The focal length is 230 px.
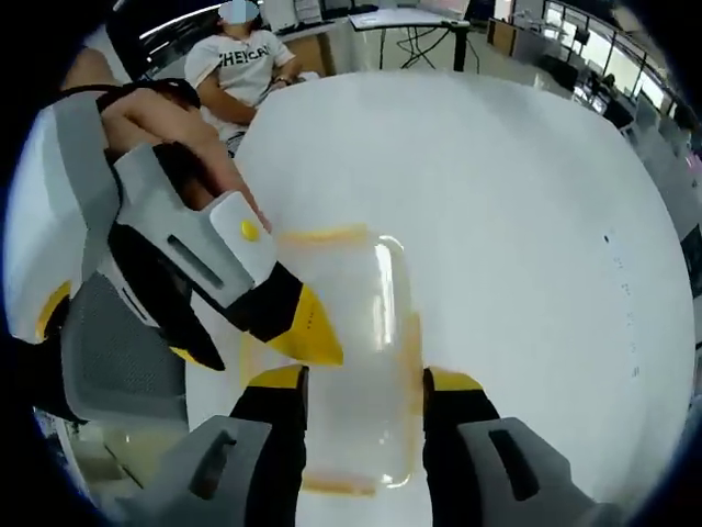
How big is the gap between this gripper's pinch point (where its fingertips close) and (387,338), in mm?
75

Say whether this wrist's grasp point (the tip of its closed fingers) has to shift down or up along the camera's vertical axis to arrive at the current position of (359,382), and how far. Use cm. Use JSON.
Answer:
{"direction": "down", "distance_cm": 4.8}

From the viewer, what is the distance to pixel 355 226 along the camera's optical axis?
247mm

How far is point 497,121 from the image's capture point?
30.2cm

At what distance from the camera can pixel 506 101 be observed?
33.3 centimetres

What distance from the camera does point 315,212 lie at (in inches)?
10.33

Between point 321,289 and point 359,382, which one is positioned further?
point 321,289

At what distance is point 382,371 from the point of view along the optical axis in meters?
0.190

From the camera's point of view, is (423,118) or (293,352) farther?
(423,118)

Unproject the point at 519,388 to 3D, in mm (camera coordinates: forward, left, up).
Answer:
(162, -154, -117)

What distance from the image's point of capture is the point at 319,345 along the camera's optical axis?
0.087m

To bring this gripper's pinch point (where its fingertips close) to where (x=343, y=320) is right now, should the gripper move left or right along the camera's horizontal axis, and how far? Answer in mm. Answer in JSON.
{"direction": "left", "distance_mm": 26}

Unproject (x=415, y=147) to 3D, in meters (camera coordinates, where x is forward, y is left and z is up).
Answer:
(0.286, -0.078, 0.165)

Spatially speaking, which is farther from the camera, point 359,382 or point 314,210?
point 314,210

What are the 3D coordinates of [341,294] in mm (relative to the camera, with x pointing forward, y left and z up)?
(222, 17, -27)

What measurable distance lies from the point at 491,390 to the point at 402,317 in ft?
0.375

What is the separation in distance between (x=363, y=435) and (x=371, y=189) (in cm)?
26.1

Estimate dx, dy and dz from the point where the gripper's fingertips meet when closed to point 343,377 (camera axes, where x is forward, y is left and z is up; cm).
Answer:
(6.4, 2.5, -4.4)

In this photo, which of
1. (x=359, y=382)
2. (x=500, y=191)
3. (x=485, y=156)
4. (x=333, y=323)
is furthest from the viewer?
(x=485, y=156)

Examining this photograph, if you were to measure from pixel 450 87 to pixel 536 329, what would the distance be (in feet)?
1.590

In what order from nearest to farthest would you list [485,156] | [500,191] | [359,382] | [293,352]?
[293,352] < [359,382] < [500,191] < [485,156]

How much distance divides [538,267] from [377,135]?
278mm

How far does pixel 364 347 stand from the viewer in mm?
201

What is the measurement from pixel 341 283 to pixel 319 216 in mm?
85

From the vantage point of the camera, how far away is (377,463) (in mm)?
155

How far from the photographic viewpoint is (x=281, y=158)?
0.313 metres
